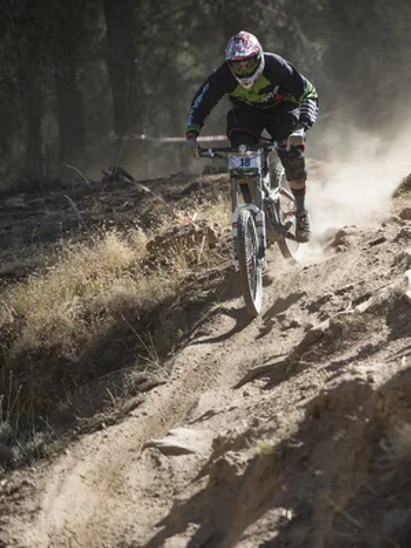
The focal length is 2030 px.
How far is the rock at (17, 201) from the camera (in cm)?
2514.1
